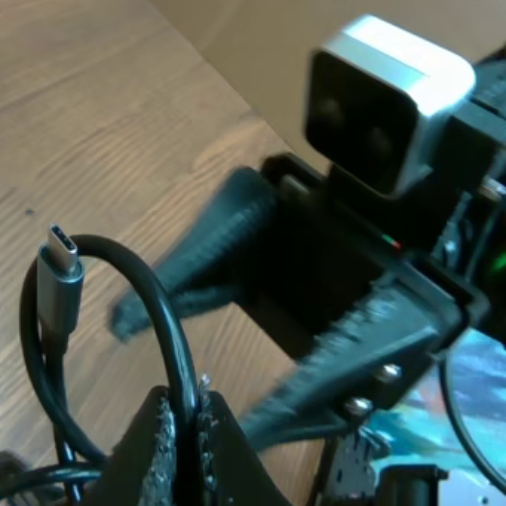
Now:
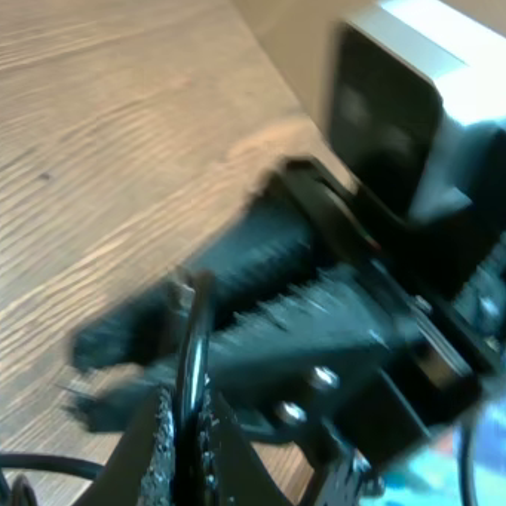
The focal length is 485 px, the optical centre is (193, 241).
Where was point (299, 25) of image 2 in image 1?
[237, 36]
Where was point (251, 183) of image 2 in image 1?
[219, 188]
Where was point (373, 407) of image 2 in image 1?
moved
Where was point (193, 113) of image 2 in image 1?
[155, 132]
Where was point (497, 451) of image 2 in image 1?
[490, 400]
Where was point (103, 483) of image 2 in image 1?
on the gripper
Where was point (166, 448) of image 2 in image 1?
on the gripper
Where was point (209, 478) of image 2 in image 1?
on the gripper
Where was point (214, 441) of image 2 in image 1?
on the gripper
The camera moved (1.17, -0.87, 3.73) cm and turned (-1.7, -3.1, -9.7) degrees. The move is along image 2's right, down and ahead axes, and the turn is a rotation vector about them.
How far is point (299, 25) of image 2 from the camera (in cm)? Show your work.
Match in image 1: (237, 36)
Lens distortion: small
Corrected for the turn = (237, 36) rotated by (1.7, 3.1, 9.7) degrees = (300, 30)
Disparity in y = 30 - 25 = 5 px, too small to triangulate
Estimated depth ≈ 79.1 cm
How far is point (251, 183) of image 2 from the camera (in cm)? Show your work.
Match in image 1: (219, 188)
Lens distortion: small
Corrected for the turn = (219, 188) rotated by (1.7, 3.1, 9.7) degrees = (255, 181)
Disparity in x = 255 - 251 = 4 px, too small to triangulate
Estimated depth ≈ 68.9 cm
